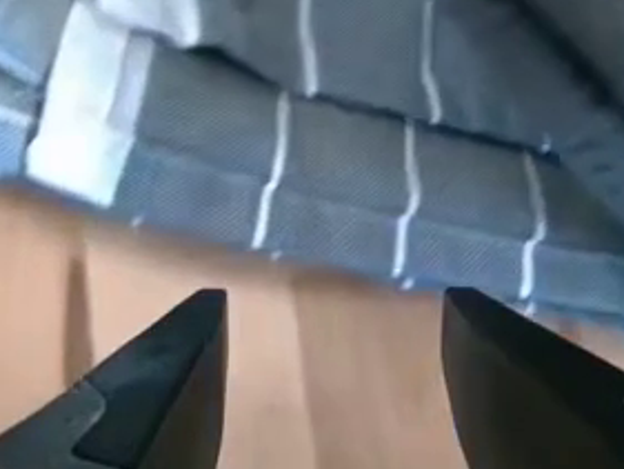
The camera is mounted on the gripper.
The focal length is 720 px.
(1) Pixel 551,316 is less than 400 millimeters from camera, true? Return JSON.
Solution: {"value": true}
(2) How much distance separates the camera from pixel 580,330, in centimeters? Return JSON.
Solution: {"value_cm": 17.4}
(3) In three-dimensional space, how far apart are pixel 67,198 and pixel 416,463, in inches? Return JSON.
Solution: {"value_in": 3.6}
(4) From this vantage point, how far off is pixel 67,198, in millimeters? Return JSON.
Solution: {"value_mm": 147}
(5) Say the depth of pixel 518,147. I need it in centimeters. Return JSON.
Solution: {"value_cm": 16.8}
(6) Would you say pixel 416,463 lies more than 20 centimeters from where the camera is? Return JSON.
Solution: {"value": false}
